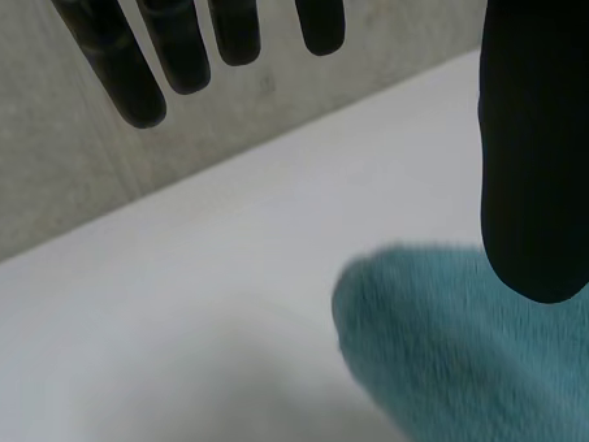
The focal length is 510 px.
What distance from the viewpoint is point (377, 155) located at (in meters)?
0.537

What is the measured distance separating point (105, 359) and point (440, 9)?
74.7 cm

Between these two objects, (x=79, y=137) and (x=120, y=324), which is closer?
(x=120, y=324)

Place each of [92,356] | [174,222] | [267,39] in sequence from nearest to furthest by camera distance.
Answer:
[92,356] → [174,222] → [267,39]

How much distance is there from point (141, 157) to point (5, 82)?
6.13 inches

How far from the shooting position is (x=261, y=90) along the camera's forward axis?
2.221 ft

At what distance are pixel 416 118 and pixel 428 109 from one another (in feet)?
0.100

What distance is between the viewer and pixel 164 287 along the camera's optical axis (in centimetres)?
40.6

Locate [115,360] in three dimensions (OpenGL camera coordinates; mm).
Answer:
(-116, -90, -341)

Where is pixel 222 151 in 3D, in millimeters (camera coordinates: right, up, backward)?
(-92, 91, -664)

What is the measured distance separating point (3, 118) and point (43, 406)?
1.101 feet

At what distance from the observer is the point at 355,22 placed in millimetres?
737

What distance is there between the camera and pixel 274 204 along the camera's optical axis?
492 mm

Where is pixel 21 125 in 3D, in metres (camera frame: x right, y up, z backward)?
(-0.283, 0.100, -0.539)

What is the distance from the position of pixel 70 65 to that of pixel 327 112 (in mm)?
343

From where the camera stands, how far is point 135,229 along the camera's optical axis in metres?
0.526

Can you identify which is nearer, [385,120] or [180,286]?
[180,286]

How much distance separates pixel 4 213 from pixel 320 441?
1.472ft

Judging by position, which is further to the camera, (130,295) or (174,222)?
(174,222)

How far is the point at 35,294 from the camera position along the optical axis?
45.5 cm

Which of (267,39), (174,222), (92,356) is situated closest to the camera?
(92,356)

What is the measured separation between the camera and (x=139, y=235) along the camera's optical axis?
1.662 ft

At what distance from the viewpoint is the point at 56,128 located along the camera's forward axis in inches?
21.89
